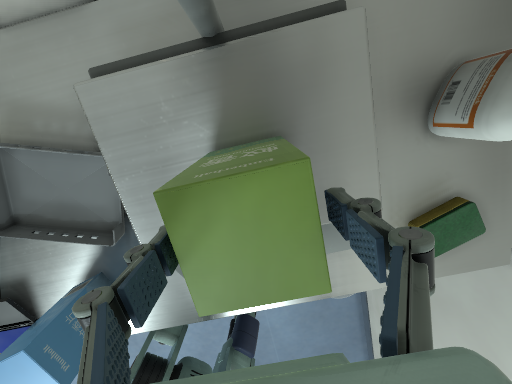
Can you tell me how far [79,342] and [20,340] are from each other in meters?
0.072

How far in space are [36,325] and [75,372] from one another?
0.096 meters

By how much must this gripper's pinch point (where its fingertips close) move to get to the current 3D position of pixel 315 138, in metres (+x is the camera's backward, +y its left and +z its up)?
(-0.106, -0.071, 0.086)

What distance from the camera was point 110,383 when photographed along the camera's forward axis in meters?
0.069

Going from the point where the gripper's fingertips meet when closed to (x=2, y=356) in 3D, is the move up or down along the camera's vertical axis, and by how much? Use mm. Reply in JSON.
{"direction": "down", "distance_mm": 192}

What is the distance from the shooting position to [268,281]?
142 millimetres

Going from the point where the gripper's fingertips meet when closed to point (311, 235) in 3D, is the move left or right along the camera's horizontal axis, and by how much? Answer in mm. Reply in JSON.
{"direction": "right", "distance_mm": 33}

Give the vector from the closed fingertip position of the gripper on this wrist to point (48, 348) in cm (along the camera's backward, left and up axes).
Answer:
(-15.3, 27.7, -18.6)

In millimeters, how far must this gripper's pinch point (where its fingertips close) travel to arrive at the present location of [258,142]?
114

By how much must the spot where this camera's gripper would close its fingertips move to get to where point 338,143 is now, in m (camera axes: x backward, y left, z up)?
(-0.107, -0.098, 0.081)

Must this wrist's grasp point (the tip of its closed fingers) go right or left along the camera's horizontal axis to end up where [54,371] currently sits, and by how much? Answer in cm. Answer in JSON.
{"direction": "left", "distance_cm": 26.4}

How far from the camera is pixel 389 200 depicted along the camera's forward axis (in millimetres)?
407

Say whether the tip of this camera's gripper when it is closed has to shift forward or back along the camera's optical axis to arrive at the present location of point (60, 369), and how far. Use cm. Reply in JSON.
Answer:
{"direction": "forward", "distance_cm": 15.4}

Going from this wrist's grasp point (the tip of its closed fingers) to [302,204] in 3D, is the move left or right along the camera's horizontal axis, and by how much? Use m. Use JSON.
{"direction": "right", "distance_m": 0.027}

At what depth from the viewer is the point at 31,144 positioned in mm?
381

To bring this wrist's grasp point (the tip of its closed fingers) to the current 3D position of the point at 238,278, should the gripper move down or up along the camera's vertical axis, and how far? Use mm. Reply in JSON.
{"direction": "down", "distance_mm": 26}

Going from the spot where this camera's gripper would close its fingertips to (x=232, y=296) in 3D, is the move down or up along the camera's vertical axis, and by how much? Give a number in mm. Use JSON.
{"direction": "down", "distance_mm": 39}

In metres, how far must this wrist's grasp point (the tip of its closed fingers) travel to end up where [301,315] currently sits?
1.681

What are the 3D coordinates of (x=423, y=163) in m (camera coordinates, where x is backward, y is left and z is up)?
(-0.388, -0.272, 0.046)

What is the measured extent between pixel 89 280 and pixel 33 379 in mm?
152
